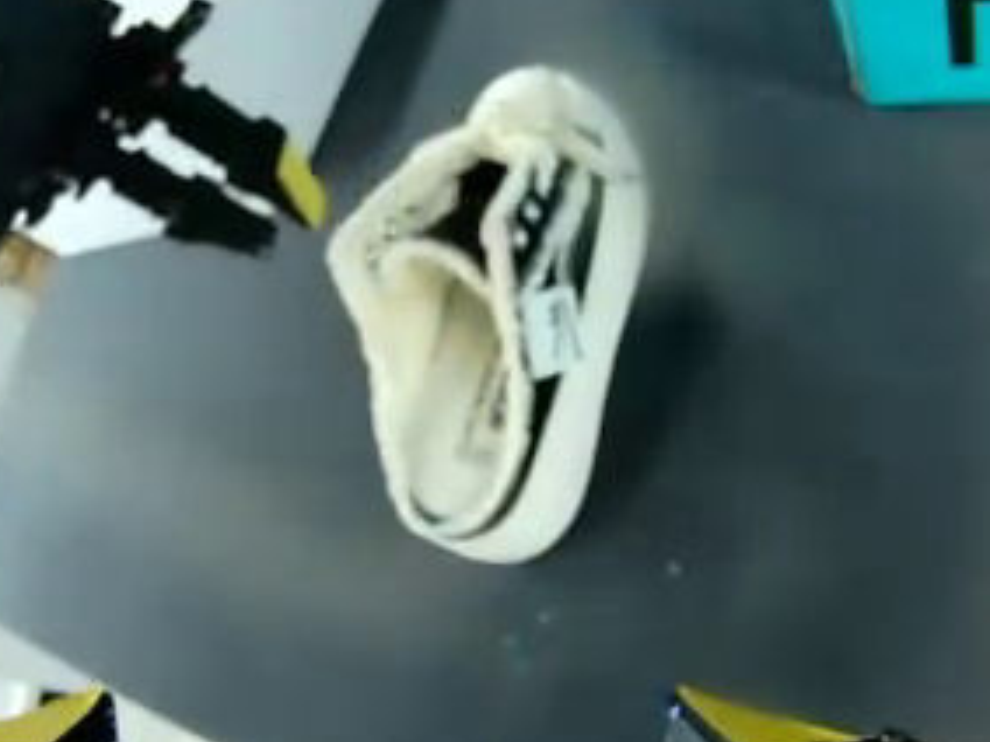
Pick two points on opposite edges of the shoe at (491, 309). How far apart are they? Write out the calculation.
True size ≈ 12.9 cm
Opposite edges: (334, 271), (616, 340)
Apparent size = √((616 - 334)² + (340 - 271)²) = 290 px
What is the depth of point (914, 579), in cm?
22.7
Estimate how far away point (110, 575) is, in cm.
50.7
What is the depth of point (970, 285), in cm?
24.1
